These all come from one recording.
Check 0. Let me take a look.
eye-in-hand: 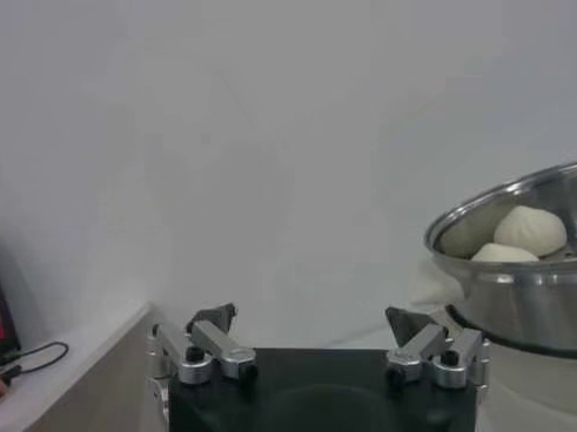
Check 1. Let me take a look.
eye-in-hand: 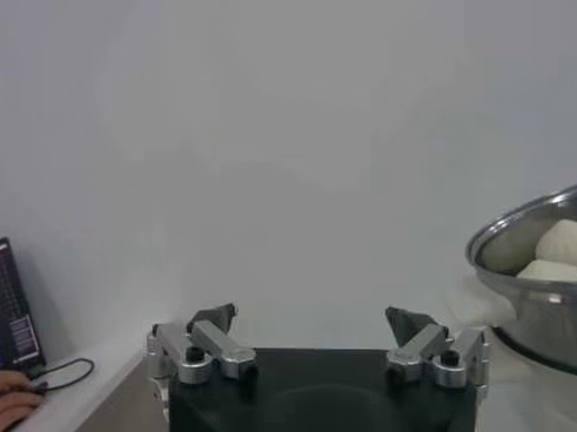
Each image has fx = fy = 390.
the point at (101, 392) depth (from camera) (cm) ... 49.3
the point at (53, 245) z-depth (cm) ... 75.5
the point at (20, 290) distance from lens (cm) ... 73.9
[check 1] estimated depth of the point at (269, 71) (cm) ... 68.0
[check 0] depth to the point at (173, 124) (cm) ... 70.6
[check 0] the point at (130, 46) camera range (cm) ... 69.7
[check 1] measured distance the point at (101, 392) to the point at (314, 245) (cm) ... 39.0
